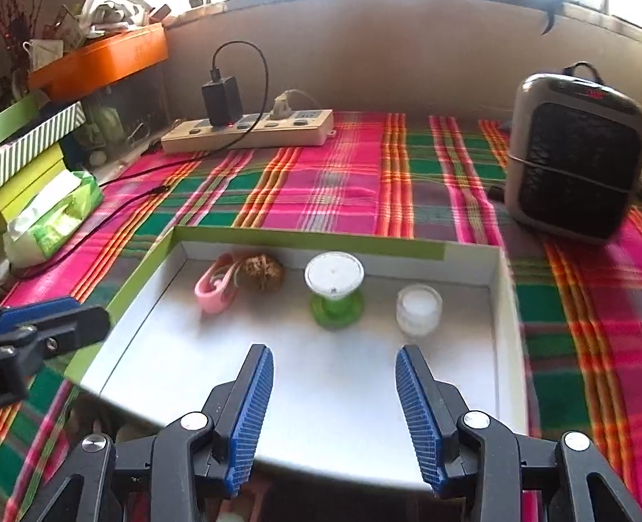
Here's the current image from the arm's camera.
how far away is the point at (548, 263) from the camera in this shot
Answer: 9.1 inches
how far away is the grey heater located at (578, 158) from the camera in this shot
Answer: 7.8 inches
how far away is the spool located at (334, 289) from the camera in this shot
Answer: 7.6 inches
